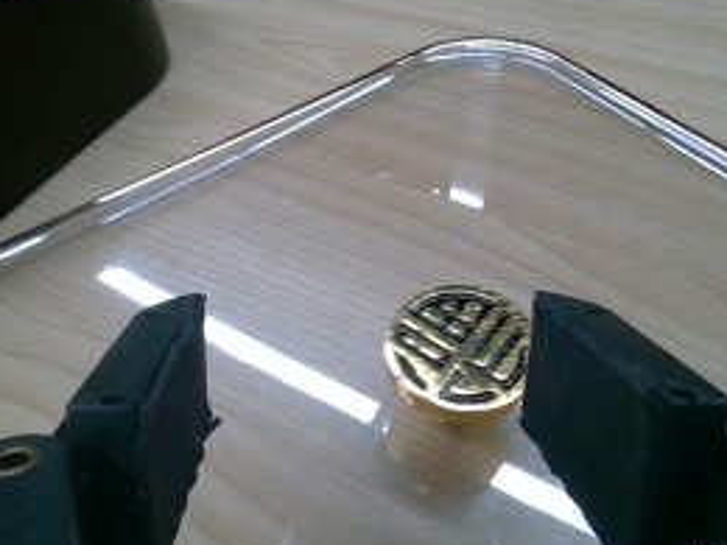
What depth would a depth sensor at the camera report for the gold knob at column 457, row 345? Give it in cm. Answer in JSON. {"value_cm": 13.6}
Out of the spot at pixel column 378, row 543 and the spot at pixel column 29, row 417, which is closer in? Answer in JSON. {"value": "spot at pixel column 378, row 543"}
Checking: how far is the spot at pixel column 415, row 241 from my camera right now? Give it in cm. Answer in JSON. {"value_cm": 19.3}
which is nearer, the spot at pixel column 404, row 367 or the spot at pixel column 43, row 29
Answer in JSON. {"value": "spot at pixel column 404, row 367"}
